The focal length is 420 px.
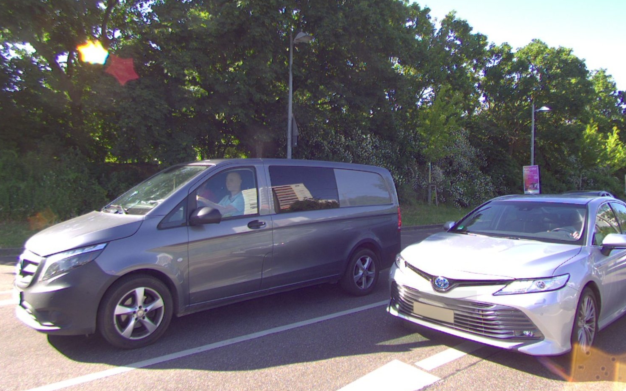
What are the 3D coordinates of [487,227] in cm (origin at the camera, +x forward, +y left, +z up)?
(575, -234, -42)

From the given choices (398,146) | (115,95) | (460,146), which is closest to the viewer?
(115,95)

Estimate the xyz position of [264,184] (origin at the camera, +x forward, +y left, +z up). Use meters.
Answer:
(4.95, 0.57, 0.13)

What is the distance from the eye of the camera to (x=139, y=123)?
11.8 meters

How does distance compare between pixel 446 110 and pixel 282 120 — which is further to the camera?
pixel 446 110

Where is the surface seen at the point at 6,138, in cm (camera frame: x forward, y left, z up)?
(1349, 1014, 183)

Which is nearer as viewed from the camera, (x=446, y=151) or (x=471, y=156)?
(x=446, y=151)

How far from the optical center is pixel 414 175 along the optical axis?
24619 mm

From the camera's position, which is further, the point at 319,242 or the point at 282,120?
the point at 282,120

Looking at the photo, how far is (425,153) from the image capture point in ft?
75.7

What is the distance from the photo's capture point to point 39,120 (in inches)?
572

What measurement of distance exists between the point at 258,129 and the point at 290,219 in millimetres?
10669

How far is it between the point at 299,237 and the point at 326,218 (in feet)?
1.73

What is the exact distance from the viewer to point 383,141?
23105mm

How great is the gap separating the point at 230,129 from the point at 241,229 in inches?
505

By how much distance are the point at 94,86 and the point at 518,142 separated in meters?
28.7

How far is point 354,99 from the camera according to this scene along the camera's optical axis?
1504cm

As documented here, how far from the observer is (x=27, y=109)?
14.9 m

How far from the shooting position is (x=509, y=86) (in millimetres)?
29048

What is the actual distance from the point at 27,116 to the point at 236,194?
14156 mm

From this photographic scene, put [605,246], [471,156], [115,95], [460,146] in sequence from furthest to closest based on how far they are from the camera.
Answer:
[471,156] > [460,146] > [115,95] > [605,246]

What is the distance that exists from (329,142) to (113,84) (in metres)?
10.7

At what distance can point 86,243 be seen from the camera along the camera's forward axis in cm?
368
